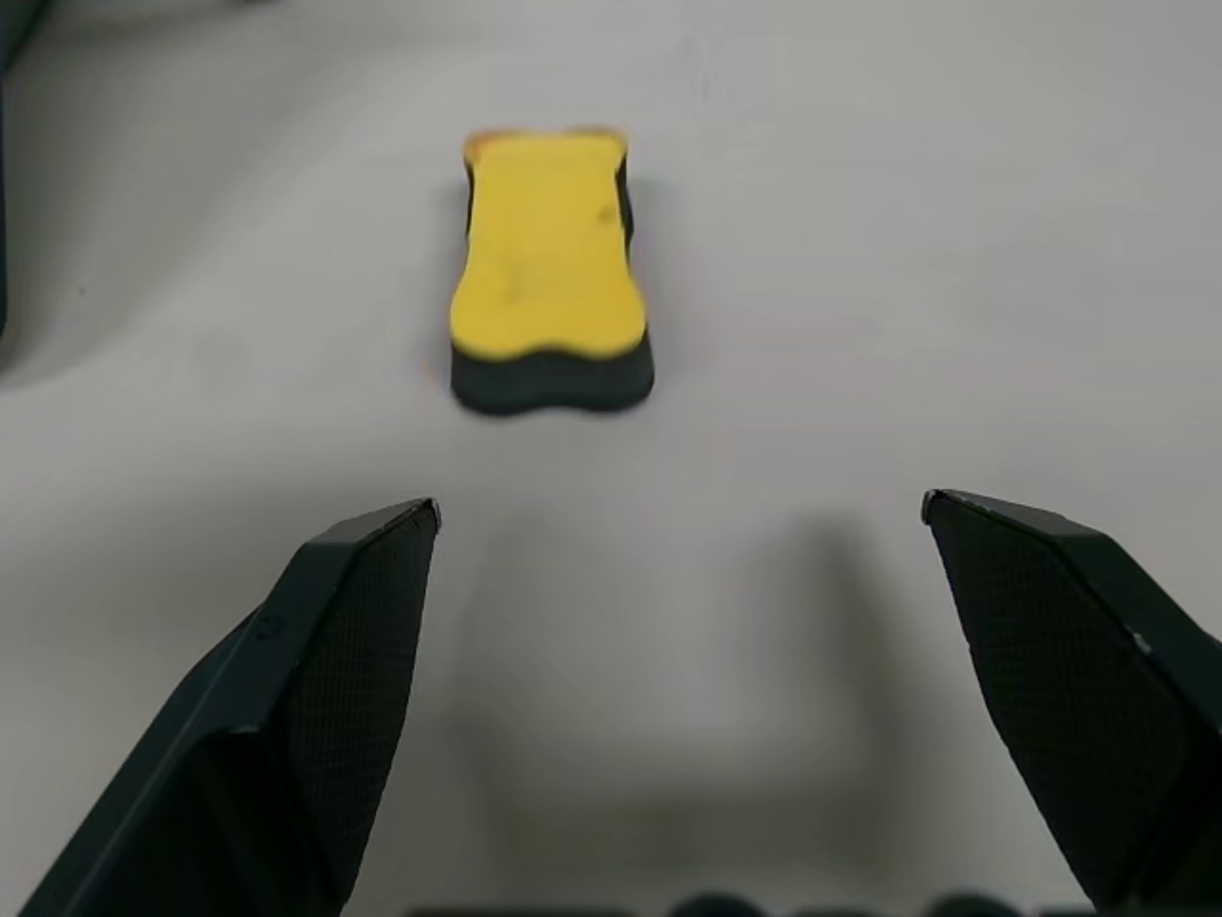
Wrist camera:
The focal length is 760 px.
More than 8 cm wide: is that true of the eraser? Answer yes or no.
No
